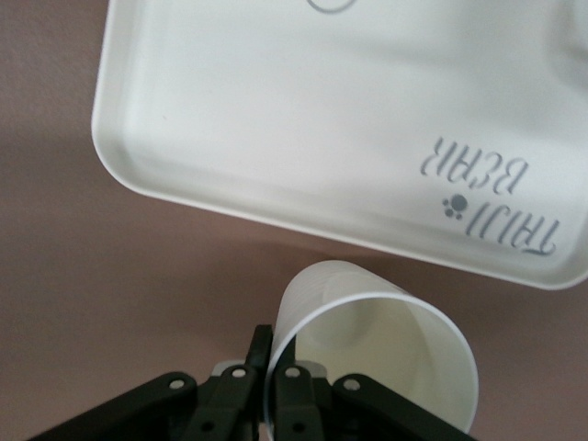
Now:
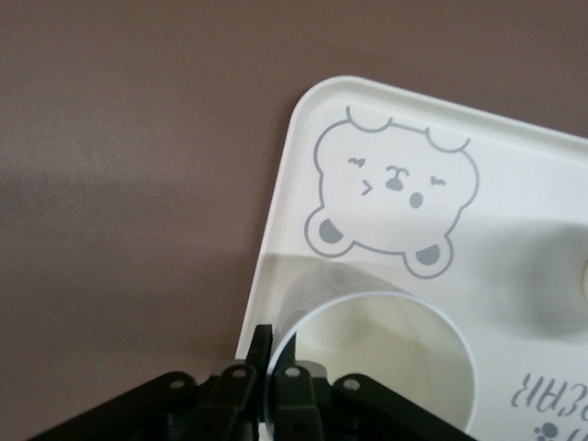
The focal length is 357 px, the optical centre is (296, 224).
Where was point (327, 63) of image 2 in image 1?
out of view
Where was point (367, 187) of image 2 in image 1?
out of view
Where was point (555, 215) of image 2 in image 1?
out of view
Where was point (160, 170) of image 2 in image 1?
out of view
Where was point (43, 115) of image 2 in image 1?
out of view
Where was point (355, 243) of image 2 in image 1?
out of view
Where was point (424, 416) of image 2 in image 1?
on the gripper
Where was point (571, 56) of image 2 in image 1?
out of view
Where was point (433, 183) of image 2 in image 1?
out of view
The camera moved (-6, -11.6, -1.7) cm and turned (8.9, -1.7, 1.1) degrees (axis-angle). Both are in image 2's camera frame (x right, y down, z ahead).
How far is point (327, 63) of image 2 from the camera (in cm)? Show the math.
Same point in image 1: out of view, so can't triangulate
Depth: about 21.3 cm
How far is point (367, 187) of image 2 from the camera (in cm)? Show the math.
Same point in image 1: out of view, so can't triangulate
Depth: about 21.5 cm
